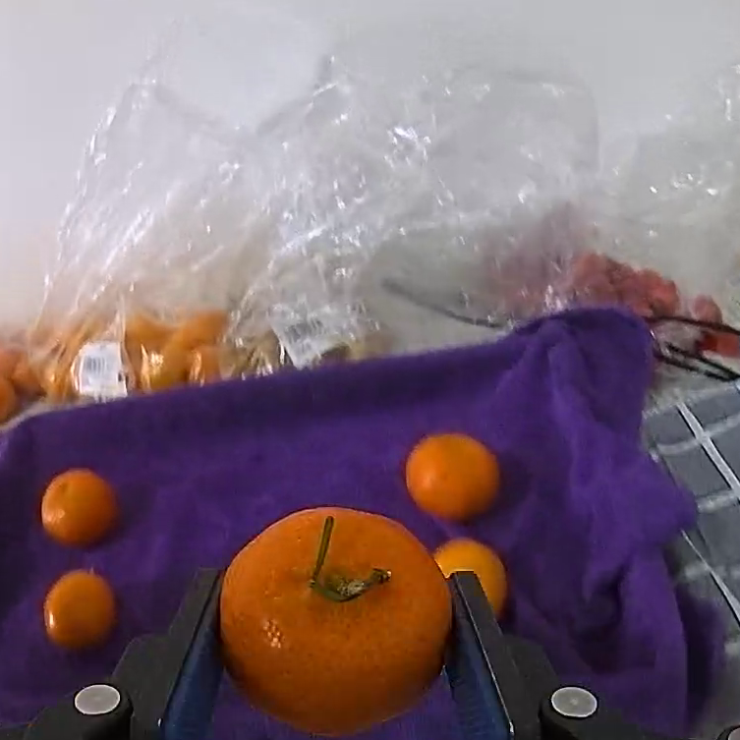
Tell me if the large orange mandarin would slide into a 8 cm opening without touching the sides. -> Yes
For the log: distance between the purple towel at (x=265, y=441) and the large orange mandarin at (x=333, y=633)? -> About 24.7 cm
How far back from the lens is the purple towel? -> About 33.6 cm
